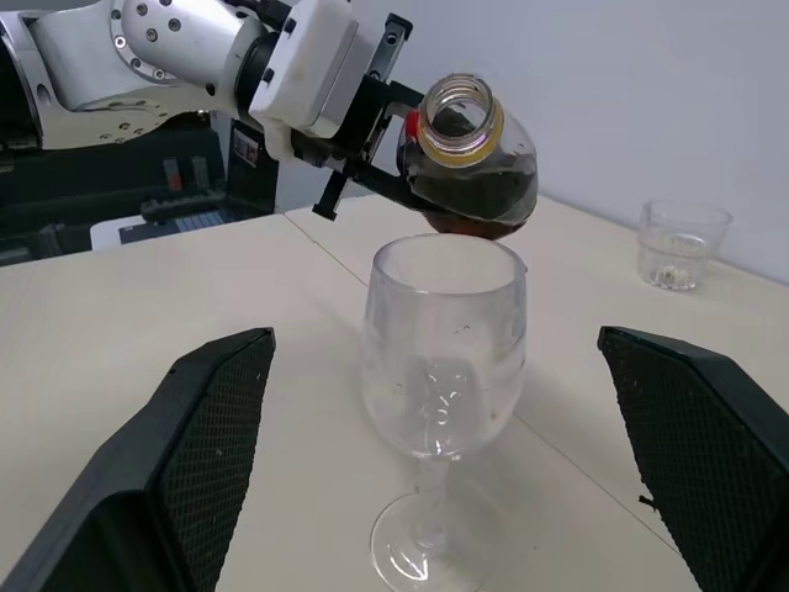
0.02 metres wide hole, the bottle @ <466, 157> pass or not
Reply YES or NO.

NO.

